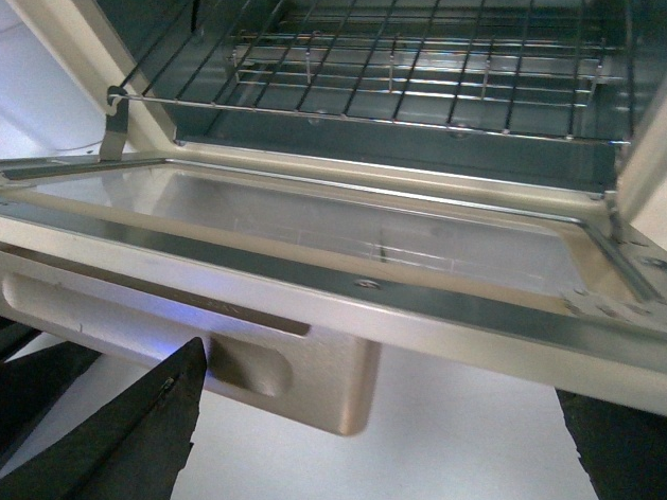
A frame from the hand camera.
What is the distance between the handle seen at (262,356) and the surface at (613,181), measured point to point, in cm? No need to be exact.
The distance is about 18 centimeters.

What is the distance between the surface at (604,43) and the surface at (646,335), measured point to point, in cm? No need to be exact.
The distance is about 23 centimeters.

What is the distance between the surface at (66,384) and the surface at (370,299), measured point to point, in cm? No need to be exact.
The distance is about 24 centimeters.

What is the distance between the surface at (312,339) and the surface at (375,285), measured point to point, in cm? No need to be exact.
The distance is about 2 centimeters.

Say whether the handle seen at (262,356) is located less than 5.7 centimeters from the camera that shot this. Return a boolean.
False

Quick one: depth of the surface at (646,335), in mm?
Somewhere near 79 millimeters.

